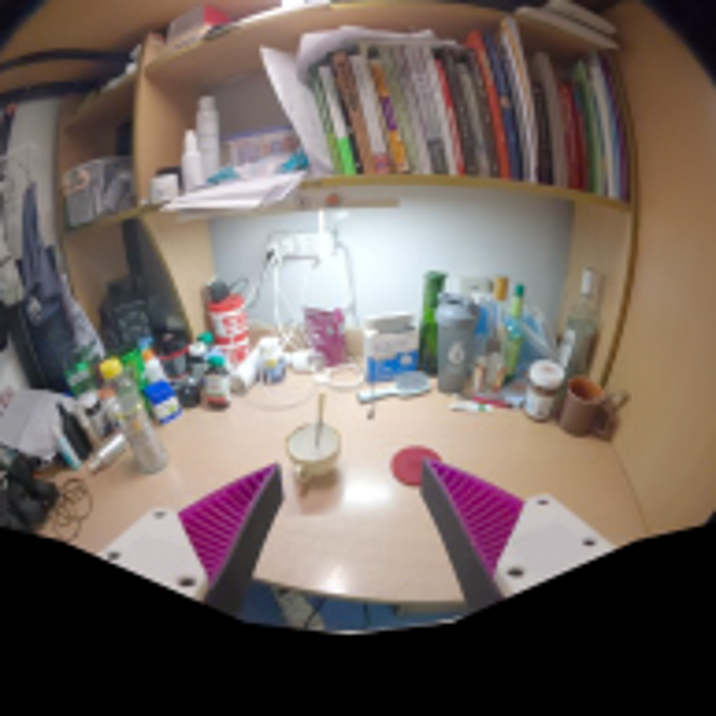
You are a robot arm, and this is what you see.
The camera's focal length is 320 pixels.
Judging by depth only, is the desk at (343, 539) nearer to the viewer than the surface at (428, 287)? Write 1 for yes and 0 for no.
1
